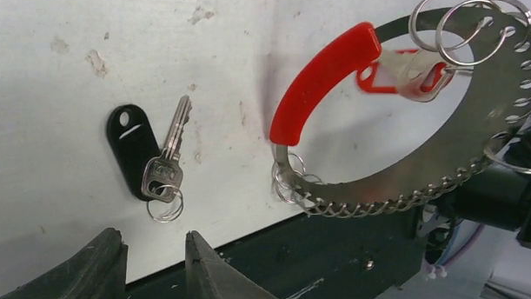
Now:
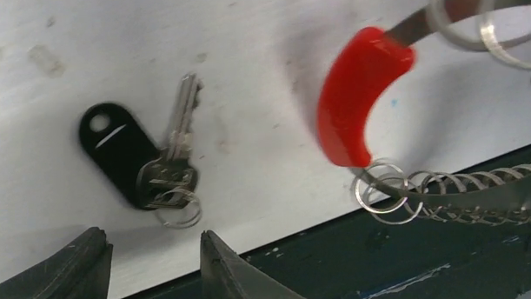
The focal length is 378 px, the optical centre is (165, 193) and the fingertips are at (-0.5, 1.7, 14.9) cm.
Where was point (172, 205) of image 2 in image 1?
[162, 198]
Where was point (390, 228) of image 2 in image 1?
[290, 243]
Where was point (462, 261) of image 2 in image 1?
[329, 276]
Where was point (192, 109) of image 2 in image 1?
[184, 123]
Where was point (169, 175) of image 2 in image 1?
[164, 171]
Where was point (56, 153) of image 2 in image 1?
[87, 138]
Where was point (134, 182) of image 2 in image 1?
[142, 172]
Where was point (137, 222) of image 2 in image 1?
[132, 211]
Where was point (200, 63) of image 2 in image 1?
[192, 91]
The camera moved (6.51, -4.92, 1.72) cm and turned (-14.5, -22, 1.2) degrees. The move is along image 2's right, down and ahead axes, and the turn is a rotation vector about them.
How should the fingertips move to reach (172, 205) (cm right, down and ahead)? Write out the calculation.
In image 1: (162, 198)
Lens distortion: small
Without the rotation = (162, 198) rotated by (14.5, 22, -1.2) degrees = (316, 94)
Parallax in x = 316 - 172 = 144 px
Pixels from centre = 316 - 165 = 151 px
Depth = (focal length * move right - pixels from centre * move ahead) / parallax = (378 * 6.51 - 151 * 1.72) / 144 = (2460.78 - 259.72) / 144 = 2201.06 / 144 = 15.3 cm
Right of the camera = (x - centre x) * depth / focal length = (172 - 165) * 15.3 / 378 = 0.3 cm
Down from the camera = (y - centre y) * depth / focal length = (205 - 193) * 15.3 / 378 = 0.5 cm
From the fingertips = (right, down, depth) - fingertips = (0.3, 0.5, 15.3) - (-0.5, 1.7, 14.9) = (0.8, -1.2, 0.4) cm
If I closed now, would that point be between the fingertips? maybe
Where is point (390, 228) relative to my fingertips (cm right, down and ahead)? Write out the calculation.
In image 1: (290, 243)
Lens distortion: small
Without the rotation = (290, 243) rotated by (14.5, 22, -1.2) degrees = (486, 141)
Parallax in x = 486 - 390 = 96 px
Pixels from centre = 486 - 165 = 321 px
Depth = (focal length * move right - pixels from centre * move ahead) / parallax = (378 * 6.51 - 321 * 1.72) / 96 = (2460.78 - 552.12) / 96 = 1908.66 / 96 = 19.9 cm
Right of the camera ~ 12.0 cm
Down from the camera ~ 1.9 cm
From the fingertips = (right, down, depth) - fingertips = (12.0, 1.9, 19.9) - (-0.5, 1.7, 14.9) = (12.5, 0.2, 5.0) cm
If I closed now, would that point be between the fingertips? no
